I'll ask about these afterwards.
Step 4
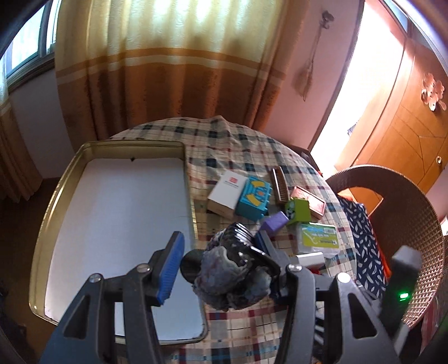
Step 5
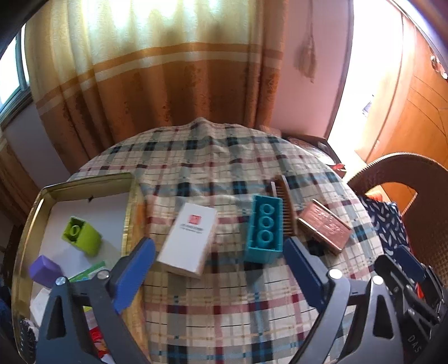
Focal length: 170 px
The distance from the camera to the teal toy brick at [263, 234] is 6.1 inches.
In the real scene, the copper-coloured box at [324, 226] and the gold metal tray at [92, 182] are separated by 12.3 inches, point to point.
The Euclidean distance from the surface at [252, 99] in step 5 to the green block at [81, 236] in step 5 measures 22.6 inches.
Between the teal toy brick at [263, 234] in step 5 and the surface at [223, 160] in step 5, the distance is 6.1 inches.
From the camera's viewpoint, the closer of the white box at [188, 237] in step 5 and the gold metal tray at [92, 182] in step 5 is the white box.
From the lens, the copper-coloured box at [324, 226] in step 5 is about 6.9 inches away.
